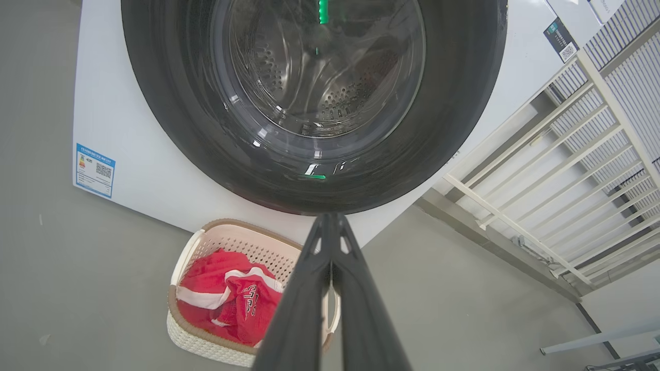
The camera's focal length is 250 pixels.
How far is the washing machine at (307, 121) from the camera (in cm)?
41.6
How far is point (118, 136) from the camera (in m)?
0.417
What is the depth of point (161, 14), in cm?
30.1
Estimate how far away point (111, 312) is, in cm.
39.4
